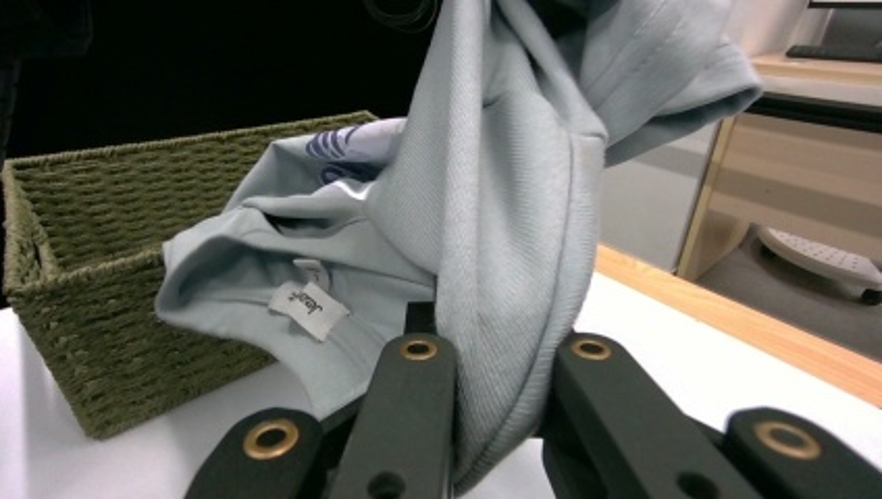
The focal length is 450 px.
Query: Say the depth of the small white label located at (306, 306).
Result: 16.0 cm from the camera.
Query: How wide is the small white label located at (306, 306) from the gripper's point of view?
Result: Best guess: 1.4 cm.
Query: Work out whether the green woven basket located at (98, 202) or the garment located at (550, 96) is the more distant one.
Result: Probably the green woven basket.
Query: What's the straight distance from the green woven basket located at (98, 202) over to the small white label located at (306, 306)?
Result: That's roughly 43.2 cm.
